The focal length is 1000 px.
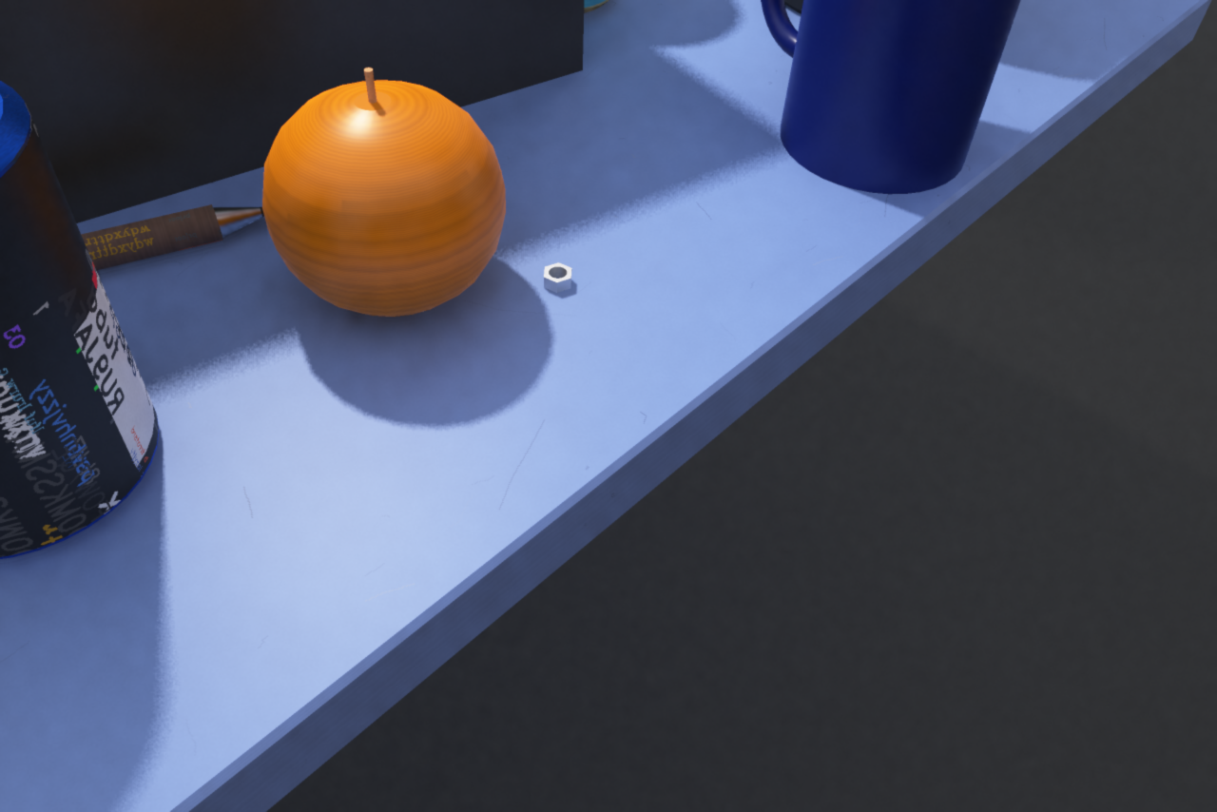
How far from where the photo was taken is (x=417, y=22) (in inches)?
15.80

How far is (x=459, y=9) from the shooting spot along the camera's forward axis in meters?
0.408

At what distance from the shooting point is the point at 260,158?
398mm

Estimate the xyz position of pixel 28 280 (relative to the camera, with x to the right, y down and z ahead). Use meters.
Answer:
(-0.132, -0.029, 0.226)

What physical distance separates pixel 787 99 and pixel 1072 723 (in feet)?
2.502

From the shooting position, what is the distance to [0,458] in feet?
0.797

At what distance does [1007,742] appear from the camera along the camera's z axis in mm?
923

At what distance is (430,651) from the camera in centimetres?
27.5

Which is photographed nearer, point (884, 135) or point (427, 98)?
point (427, 98)

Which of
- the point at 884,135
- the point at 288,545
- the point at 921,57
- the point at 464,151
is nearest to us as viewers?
the point at 288,545

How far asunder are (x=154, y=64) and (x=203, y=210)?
53mm

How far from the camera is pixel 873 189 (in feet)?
1.330

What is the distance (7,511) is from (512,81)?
28.1 centimetres

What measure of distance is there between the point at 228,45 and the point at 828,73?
0.224 metres

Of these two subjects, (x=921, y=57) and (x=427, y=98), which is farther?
(x=921, y=57)

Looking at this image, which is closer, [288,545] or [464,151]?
[288,545]

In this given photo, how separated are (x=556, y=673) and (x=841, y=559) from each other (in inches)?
12.89

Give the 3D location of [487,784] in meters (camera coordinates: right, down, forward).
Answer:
(-0.106, 0.332, 0.876)

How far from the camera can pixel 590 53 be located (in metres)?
0.477

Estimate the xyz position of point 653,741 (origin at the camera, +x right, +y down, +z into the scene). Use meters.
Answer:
(0.041, 0.305, 0.909)

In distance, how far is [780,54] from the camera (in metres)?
0.484

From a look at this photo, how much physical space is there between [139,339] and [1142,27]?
0.505m

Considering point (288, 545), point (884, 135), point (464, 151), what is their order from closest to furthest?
point (288, 545)
point (464, 151)
point (884, 135)
